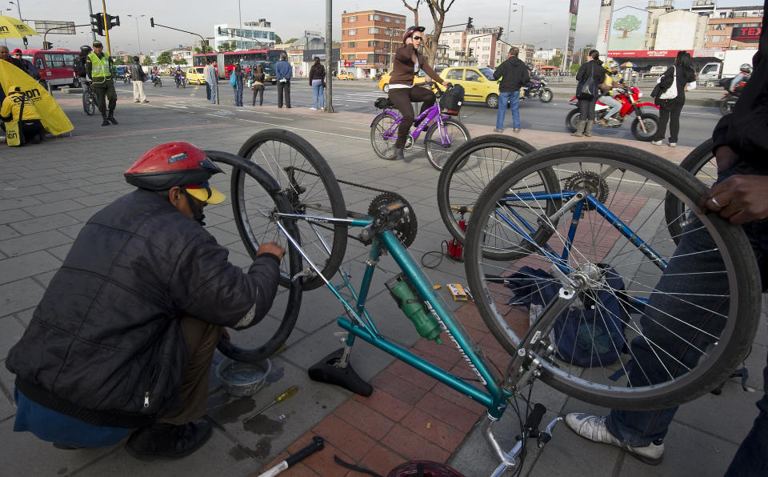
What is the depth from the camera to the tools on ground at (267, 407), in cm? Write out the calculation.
Edge pixels: (243, 420), (298, 387)
Actual size across the view ≈ 31.8 cm
Apparent size = √((298 - 243)² + (420 - 387)²) = 64 px
Focal length ≈ 460 px
Distance = focal length · actual size / apparent size = 460 · 31.8 / 64 = 228.6 cm
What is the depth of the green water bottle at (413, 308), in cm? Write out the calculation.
Edge pixels: (391, 278), (440, 343)
Actual size across the view ≈ 33.1 cm
Apparent size = √((440 - 391)² + (343 - 278)²) = 81 px
Distance = focal length · actual size / apparent size = 460 · 33.1 / 81 = 188.0 cm
